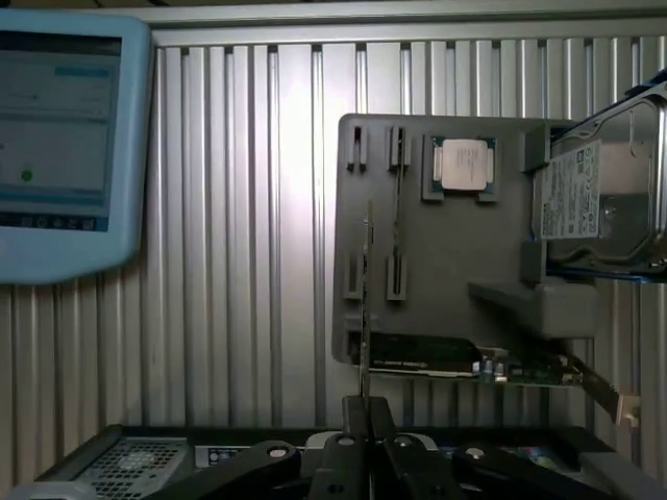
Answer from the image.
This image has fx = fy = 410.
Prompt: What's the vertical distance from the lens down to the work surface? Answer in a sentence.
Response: It's 367 mm up.

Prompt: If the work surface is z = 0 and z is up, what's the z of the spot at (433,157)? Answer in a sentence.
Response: Its height is 21 mm.

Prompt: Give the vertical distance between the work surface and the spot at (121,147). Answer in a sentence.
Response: It's 37 mm up.

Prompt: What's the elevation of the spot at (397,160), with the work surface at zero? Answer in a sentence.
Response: It's 31 mm up.

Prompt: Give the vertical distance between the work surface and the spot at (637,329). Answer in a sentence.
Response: It's 0 mm up.

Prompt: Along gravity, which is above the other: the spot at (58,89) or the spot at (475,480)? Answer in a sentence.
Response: The spot at (475,480) is higher.

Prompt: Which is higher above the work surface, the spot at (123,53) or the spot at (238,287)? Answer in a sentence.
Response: The spot at (123,53) is higher.

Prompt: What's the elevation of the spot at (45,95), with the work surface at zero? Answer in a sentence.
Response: Its height is 30 mm.

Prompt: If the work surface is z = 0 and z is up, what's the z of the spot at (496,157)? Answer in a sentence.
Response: Its height is 20 mm.

